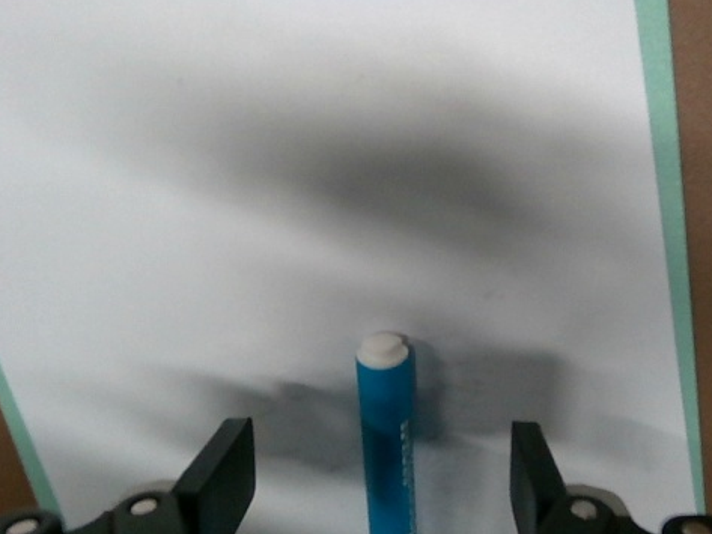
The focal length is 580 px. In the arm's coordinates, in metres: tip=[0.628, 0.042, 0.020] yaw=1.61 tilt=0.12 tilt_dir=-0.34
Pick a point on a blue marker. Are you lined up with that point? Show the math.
Blue marker: at (389, 461)
Spot straight below the gripper: (389, 433)
Offset right in the picture ≈ 0.000 m
Offset up in the picture ≈ -0.010 m
Picture right, in the arm's axes = (cos(yaw), sin(yaw)) = (cos(1.61), sin(1.61)) = (-0.039, 0.999)
Picture up, in the arm's axes = (-sin(yaw), cos(yaw)) = (-0.999, -0.039)
Move = offset right × picture right + offset up × picture up = 0.000 × (-0.039, 0.999) + (-0.010) × (-0.999, -0.039) = (0.010, 0.000) m
Target = tip + move = (0.628, 0.042) + (0.010, 0.000) = (0.638, 0.042) m
Length of the move = √(0.010² + 0.000²) = 0.010 m
Lined up (within 0.02 m)? 0.010 < 0.02, so yes
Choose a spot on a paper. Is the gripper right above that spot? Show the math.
Paper: at (316, 100)
Spot straight below the gripper: (389, 433)
Offset right in the picture ≈ -0.018 m
Offset up in the picture ≈ 0.096 m
Picture right, in the arm's axes = (cos(yaw), sin(yaw)) = (cos(1.61), sin(1.61)) = (-0.039, 0.999)
Picture up, in the arm's axes = (-sin(yaw), cos(yaw)) = (-0.999, -0.039)
Move = offset right × picture right + offset up × picture up = -0.018 × (-0.039, 0.999) + 0.096 × (-0.999, -0.039) = (-0.095, -0.022) m
Target = tip + move = (0.628, 0.042) + (-0.095, -0.022) = (0.533, 0.020) m
Length of the move = √((-0.095)² + (-0.022)²) = 0.098 m
Lined up (within 0.02 m)? 0.098 ≥ 0.02, so no
